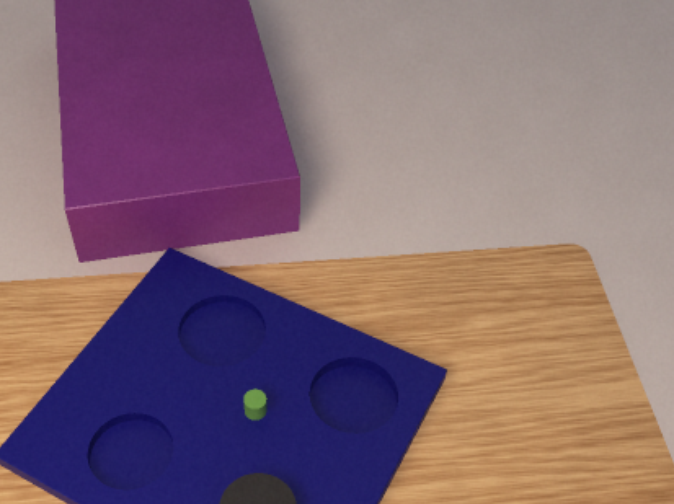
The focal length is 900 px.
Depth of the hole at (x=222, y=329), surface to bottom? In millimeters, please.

7

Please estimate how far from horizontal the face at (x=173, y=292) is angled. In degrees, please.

0

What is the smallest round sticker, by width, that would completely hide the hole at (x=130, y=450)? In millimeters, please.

46

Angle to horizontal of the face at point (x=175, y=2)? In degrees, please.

0

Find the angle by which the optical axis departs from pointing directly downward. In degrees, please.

41

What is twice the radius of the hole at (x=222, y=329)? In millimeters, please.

52

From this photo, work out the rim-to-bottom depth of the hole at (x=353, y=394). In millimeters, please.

9

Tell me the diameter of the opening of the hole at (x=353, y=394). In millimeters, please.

50

